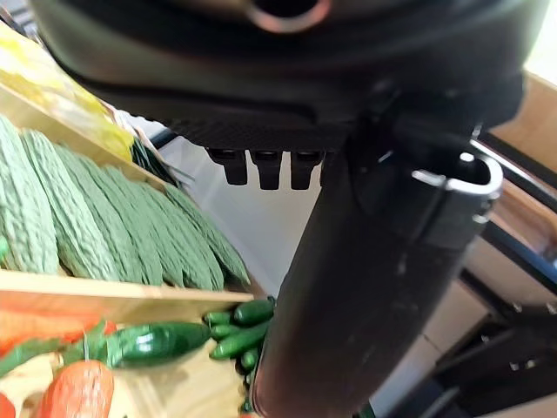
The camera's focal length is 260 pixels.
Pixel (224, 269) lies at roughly 0.589m from the camera.
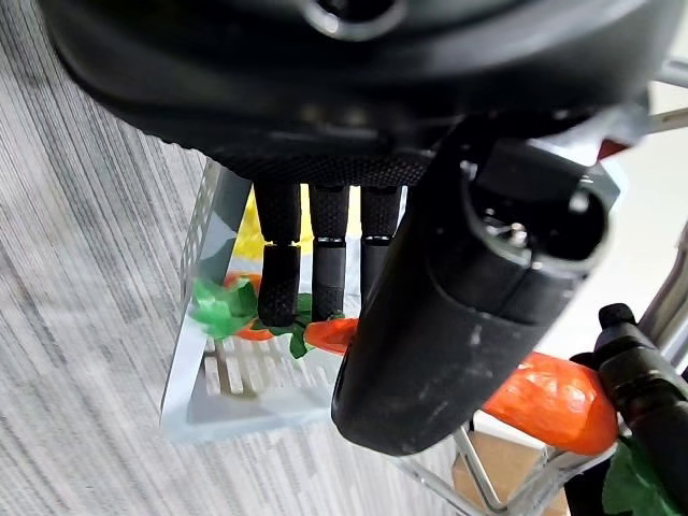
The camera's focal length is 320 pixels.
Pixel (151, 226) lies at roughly 0.627m from the camera.
